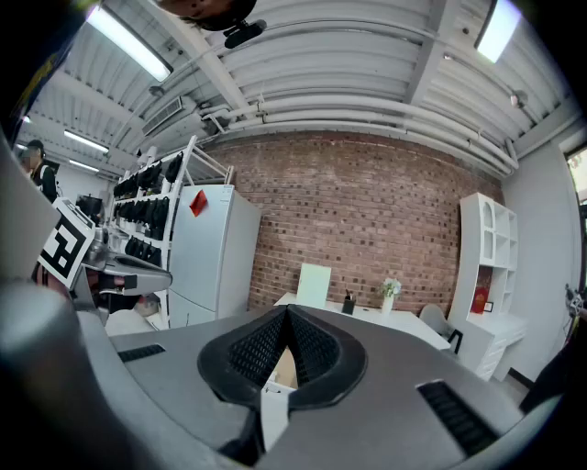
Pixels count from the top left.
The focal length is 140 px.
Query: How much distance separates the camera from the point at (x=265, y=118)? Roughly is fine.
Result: 129 cm.
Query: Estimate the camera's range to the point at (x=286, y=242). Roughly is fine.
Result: 137 cm.
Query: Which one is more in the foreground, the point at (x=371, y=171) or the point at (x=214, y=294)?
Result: The point at (x=214, y=294).
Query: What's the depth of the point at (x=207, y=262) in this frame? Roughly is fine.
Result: 83 cm.
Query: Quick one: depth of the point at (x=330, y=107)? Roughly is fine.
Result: 112 cm.
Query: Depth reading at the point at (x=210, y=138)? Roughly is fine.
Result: 157 cm.
